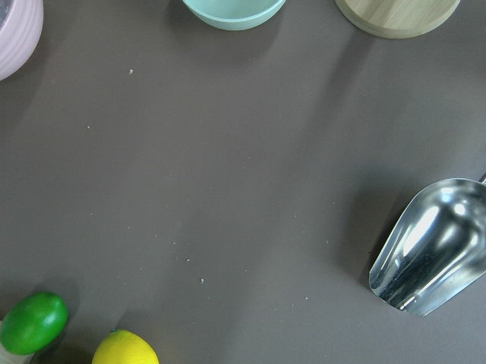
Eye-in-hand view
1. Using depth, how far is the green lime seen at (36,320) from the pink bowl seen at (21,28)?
0.296 m
